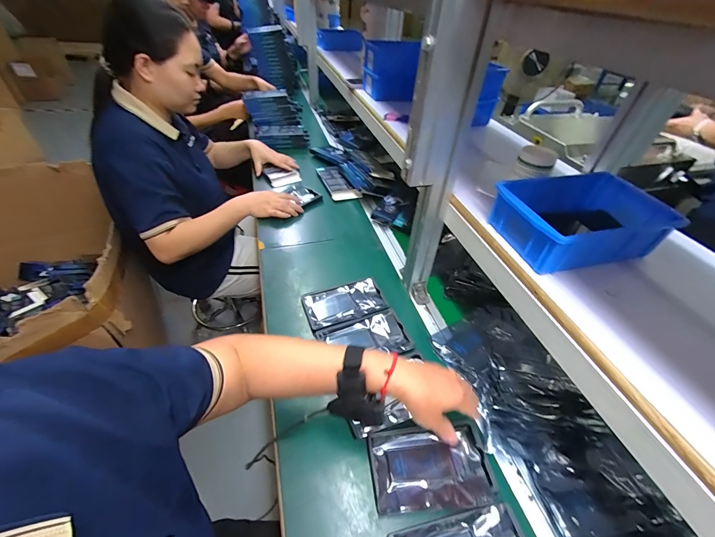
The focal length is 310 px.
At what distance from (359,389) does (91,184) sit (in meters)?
1.222

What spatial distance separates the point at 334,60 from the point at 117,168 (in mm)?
1037

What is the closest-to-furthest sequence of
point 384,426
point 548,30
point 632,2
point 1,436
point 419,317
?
point 1,436
point 632,2
point 384,426
point 419,317
point 548,30

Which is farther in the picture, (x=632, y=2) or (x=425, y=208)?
(x=425, y=208)

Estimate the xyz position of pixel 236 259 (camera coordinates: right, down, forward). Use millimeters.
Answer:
(-398, -29, 1028)

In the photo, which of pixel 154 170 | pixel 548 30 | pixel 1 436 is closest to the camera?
pixel 1 436

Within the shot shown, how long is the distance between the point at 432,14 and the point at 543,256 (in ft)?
1.015

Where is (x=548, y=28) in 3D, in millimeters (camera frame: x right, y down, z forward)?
(810, -1015, 1329)

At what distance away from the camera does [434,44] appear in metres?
0.365

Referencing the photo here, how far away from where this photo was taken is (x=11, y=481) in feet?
0.545

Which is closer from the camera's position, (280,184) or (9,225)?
(280,184)

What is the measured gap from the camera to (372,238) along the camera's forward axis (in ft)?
2.558

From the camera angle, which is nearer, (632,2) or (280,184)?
(632,2)

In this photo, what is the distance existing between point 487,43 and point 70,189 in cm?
131.6

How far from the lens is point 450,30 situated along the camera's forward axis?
14.04 inches

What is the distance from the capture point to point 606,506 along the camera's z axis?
378mm

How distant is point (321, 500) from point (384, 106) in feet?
2.936

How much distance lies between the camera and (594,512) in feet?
1.232

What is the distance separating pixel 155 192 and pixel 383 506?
0.767 m

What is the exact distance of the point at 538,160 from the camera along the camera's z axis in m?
0.480

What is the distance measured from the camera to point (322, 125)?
4.125 ft

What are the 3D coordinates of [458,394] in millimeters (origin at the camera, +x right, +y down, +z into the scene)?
(123, 154, 383)

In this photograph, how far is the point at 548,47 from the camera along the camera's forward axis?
1381mm
